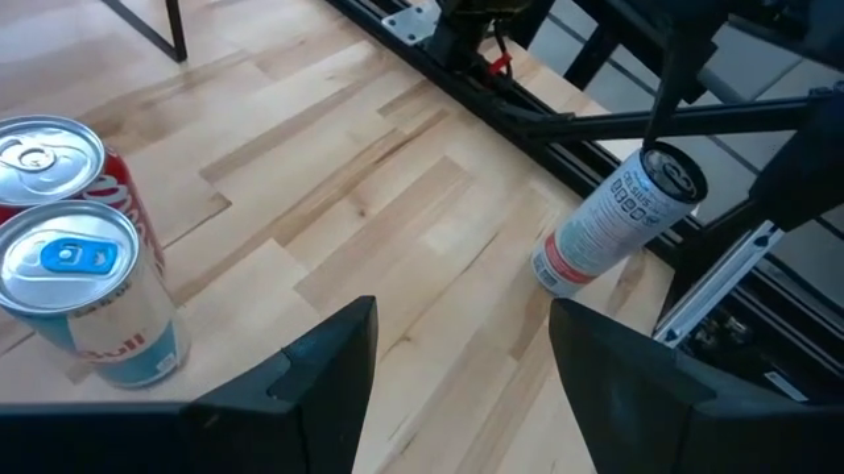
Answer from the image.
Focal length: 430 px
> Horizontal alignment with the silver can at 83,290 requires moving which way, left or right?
left
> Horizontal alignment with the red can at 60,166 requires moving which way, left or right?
left
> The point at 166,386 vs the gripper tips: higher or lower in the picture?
lower
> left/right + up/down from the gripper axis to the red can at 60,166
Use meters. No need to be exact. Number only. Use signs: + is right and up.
-0.18, 0.02
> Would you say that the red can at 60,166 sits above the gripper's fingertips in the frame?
yes
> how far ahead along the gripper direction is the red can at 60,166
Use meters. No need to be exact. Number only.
0.10
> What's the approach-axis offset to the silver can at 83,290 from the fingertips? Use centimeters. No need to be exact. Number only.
5
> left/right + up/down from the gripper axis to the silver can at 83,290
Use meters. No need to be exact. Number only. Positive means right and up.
-0.15, -0.02
